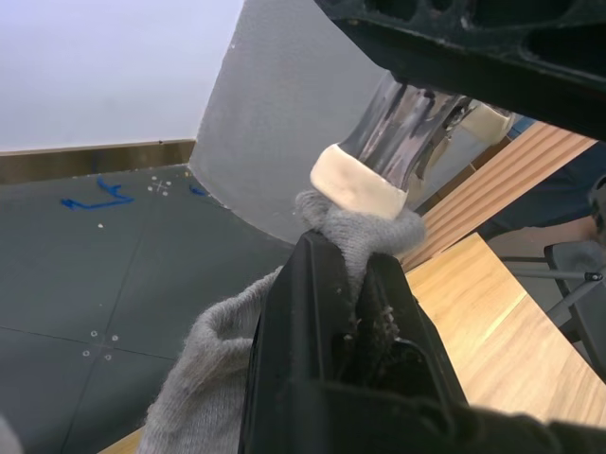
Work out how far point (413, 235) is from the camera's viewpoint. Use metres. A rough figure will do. about 0.09 metres
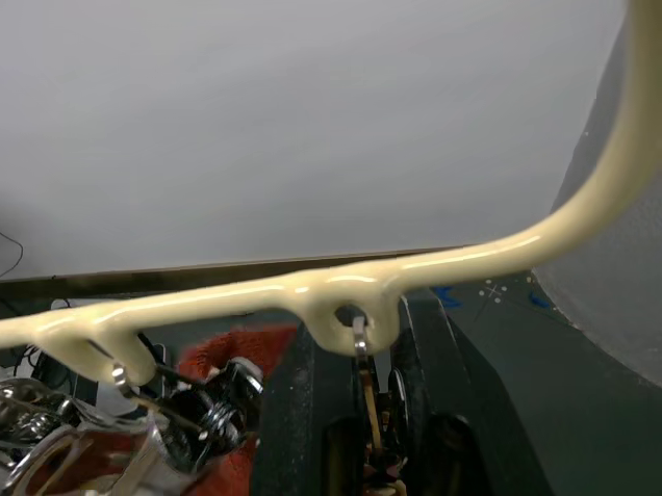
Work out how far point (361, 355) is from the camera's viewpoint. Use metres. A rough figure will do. about 0.07 metres
